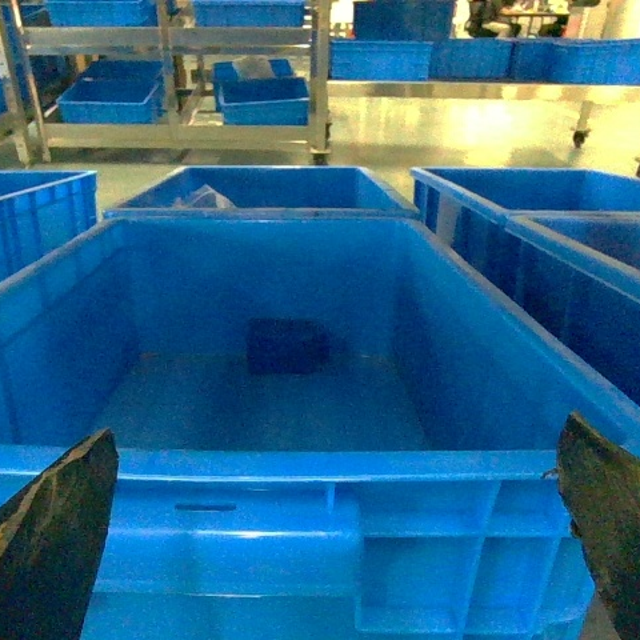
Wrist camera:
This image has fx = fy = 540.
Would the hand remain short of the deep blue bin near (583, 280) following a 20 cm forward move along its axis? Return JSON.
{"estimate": true}
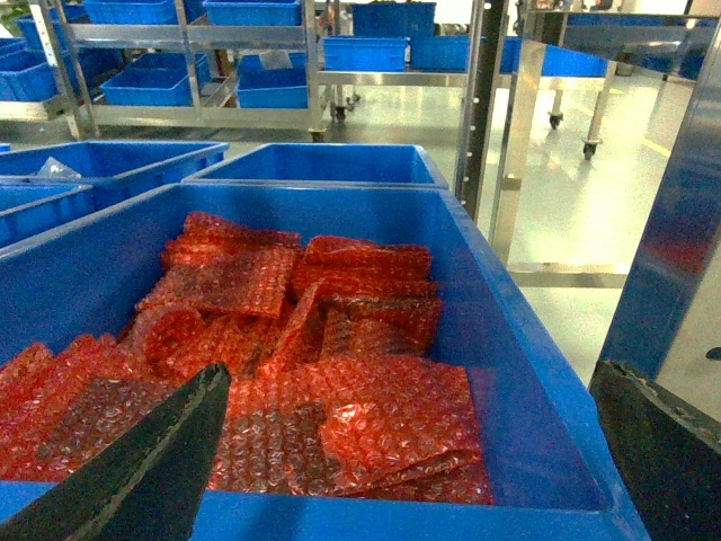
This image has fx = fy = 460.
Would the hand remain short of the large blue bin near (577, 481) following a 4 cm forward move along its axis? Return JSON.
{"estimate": false}
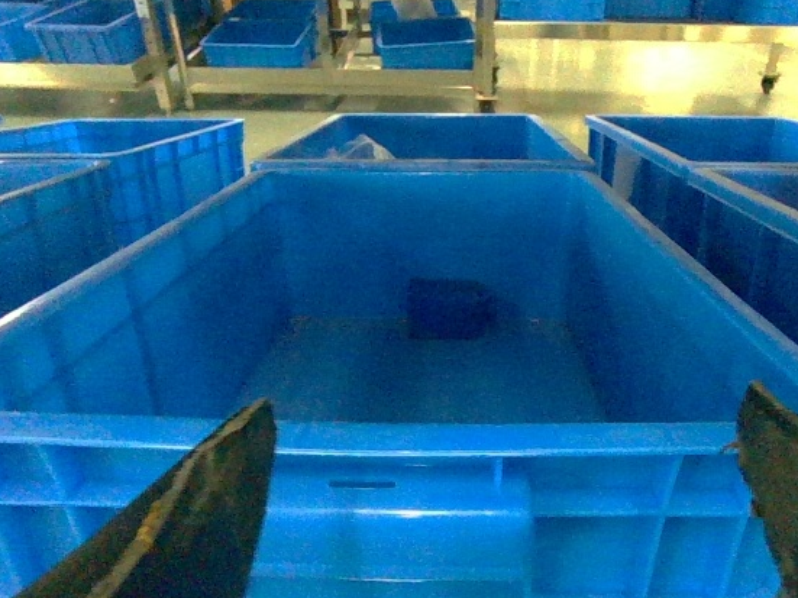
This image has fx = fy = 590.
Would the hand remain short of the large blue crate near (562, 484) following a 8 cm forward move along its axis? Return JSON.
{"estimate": false}
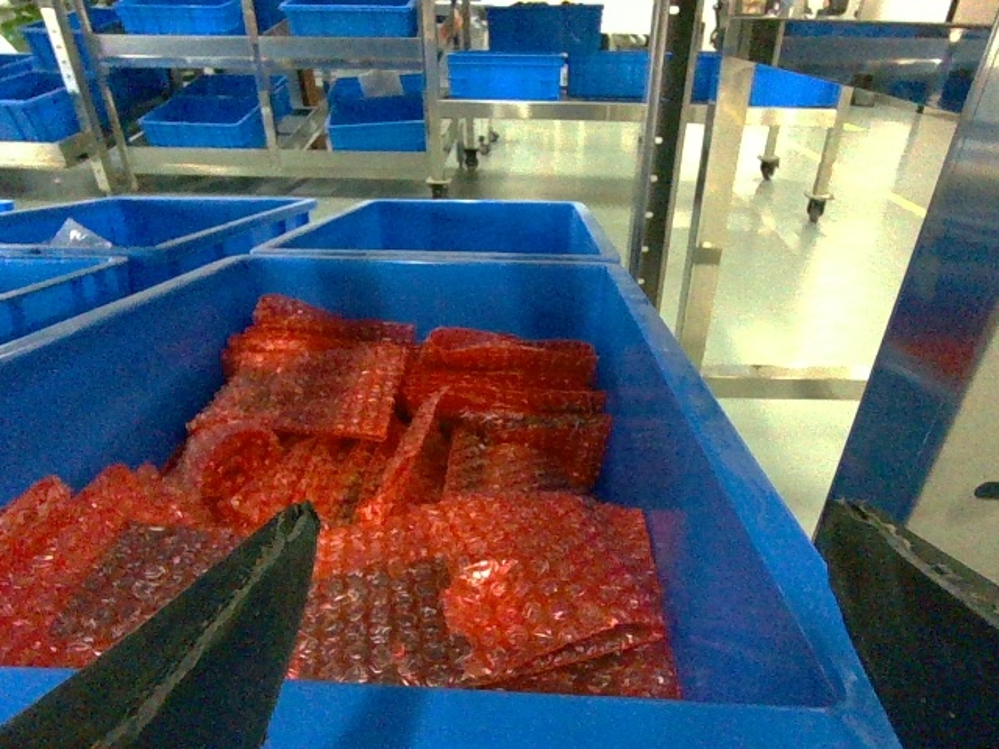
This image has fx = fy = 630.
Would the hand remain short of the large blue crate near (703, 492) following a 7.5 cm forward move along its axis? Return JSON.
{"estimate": true}
